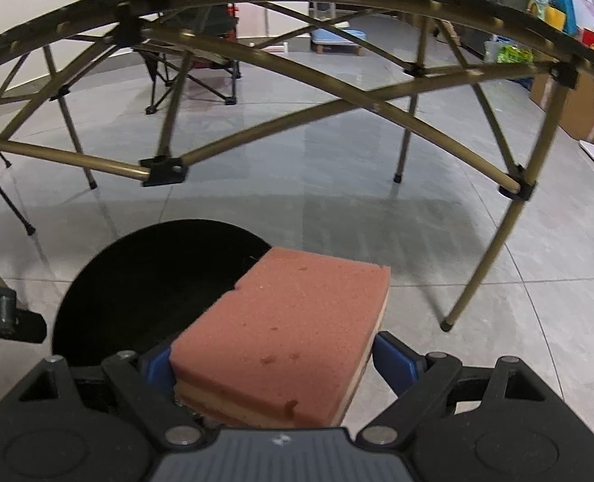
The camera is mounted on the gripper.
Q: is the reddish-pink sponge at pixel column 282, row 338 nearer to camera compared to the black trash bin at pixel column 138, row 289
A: Yes.
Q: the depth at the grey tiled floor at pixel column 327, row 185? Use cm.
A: Roughly 81 cm.
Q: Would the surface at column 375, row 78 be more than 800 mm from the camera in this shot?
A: Yes.
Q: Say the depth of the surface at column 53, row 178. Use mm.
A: Roughly 855 mm.
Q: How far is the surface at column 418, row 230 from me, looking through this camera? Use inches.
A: Roughly 28 in.
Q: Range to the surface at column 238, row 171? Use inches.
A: Roughly 33 in.
